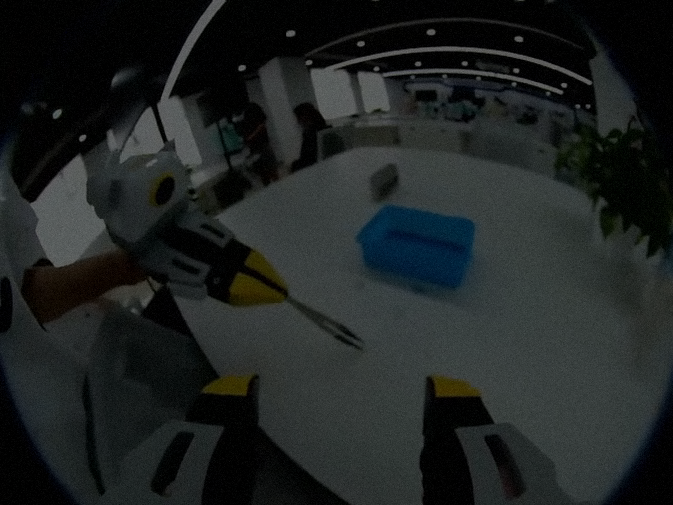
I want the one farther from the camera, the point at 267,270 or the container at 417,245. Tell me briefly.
The container at 417,245 is further away.
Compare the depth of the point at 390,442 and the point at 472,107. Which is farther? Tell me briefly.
The point at 472,107, by depth.
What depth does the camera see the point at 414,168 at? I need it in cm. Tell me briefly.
Approximately 70.7 centimetres.
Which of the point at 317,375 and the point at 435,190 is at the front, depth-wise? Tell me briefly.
The point at 317,375 is closest.
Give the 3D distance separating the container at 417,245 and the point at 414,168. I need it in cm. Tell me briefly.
That's roughly 48.1 centimetres.
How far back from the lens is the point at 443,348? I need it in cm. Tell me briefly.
Roughly 22.5 centimetres from the viewpoint.
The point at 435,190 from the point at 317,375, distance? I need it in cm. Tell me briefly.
approx 53.8 centimetres
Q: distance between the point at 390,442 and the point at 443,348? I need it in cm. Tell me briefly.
It's about 12.0 centimetres.
